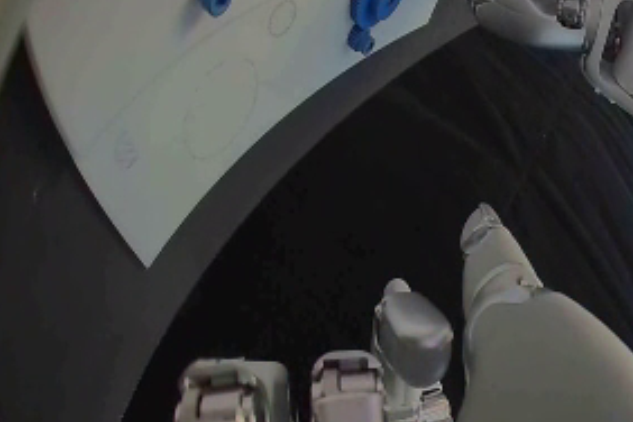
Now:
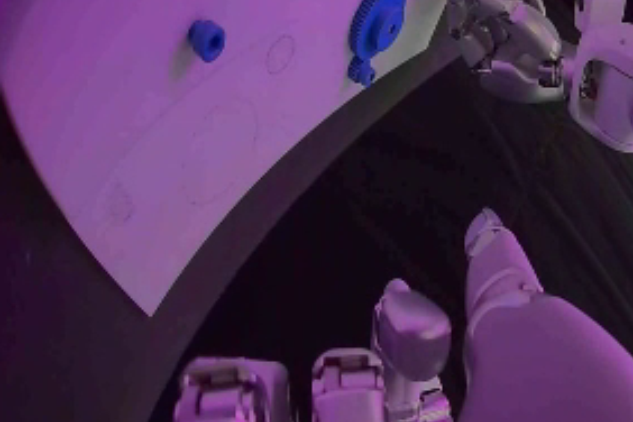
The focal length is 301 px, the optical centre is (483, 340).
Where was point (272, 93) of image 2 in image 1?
[273, 54]
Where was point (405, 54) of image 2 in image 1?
[405, 27]
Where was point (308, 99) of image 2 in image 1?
[308, 64]
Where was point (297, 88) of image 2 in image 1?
[298, 52]
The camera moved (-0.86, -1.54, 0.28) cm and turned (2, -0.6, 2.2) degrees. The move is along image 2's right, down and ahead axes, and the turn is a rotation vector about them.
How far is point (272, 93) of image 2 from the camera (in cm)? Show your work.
Match in image 1: (273, 54)
Lens distortion: too large to triangulate
Depth ≈ 14.8 cm
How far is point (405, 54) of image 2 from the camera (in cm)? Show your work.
Match in image 1: (405, 27)
Lens distortion: too large to triangulate
Depth ≈ 29.3 cm
